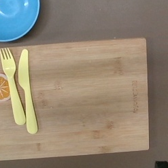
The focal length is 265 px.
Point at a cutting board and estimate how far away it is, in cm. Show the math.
Location: (65, 98)
Edge pixels: (64, 43), (71, 155)
Size in pixels = sqrt((71 - 64)^2 + (155 - 43)^2) = 112 px
True size ≈ 23.7 cm
Distance = focal length * true size / size in pixels = 265 * 23.7 / 112 = 56.1 cm
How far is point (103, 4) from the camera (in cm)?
51.0
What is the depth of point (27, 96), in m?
0.524
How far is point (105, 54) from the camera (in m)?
0.514
